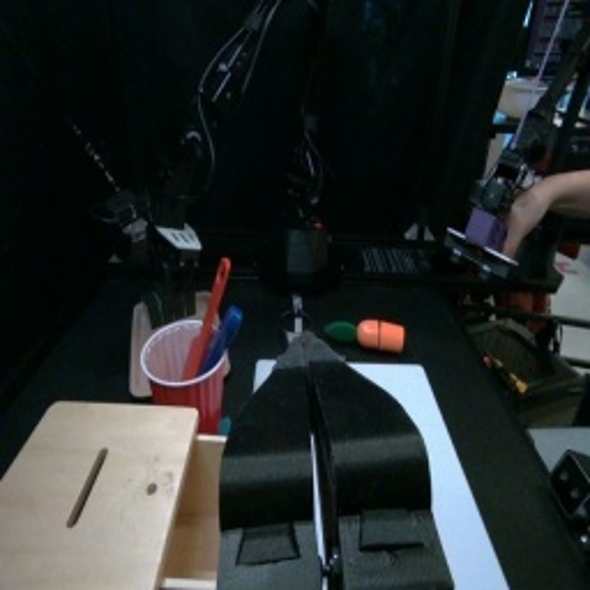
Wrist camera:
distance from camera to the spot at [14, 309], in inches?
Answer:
roughly 21.4 in
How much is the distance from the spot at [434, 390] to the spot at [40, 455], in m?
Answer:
roughly 0.495 m
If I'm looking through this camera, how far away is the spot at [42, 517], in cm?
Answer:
roughly 26.4 cm
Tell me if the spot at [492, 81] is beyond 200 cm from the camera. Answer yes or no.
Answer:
no
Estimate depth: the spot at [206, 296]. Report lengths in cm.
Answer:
roughly 70.3 cm
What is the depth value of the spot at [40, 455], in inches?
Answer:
roughly 11.8 in
